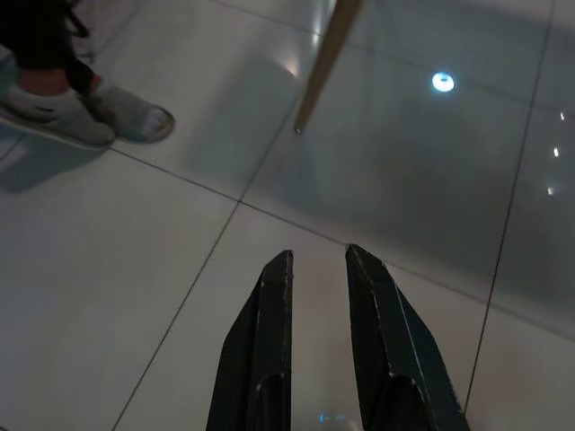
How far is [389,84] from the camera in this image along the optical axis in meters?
0.939

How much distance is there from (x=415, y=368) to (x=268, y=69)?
984 mm

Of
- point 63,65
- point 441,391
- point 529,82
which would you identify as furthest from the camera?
point 529,82

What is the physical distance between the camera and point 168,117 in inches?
34.58

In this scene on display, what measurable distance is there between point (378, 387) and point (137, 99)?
0.912 meters

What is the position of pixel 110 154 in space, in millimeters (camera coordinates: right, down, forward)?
(-429, -127, 869)

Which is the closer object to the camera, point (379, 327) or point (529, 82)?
point (379, 327)

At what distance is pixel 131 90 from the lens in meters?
0.923

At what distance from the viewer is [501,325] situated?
724 mm

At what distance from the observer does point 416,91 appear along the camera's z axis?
0.931 metres

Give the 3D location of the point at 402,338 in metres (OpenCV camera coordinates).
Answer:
(0.022, 0.025, 0.072)

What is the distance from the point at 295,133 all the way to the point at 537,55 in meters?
0.681

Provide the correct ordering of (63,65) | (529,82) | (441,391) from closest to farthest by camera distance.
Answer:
(441,391)
(63,65)
(529,82)

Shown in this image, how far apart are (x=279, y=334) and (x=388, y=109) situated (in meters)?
0.914

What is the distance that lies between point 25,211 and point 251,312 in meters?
0.962

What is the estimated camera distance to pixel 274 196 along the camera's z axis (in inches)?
32.56

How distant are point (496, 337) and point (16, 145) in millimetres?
1138

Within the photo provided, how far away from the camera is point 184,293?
727 millimetres

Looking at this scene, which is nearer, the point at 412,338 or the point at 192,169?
the point at 412,338

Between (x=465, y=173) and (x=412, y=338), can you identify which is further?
(x=465, y=173)

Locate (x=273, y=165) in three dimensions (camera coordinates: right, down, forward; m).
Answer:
(-0.043, -0.102, 0.863)

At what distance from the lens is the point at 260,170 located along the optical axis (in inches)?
33.67

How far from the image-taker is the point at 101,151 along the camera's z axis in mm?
858
